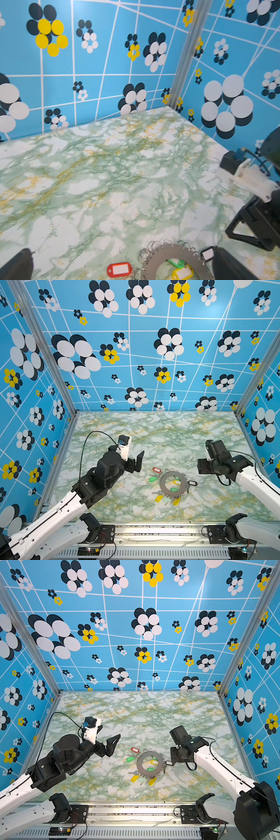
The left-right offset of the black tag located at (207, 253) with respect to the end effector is 19.2 cm to the right.
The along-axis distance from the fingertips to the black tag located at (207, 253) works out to 20.0 cm.
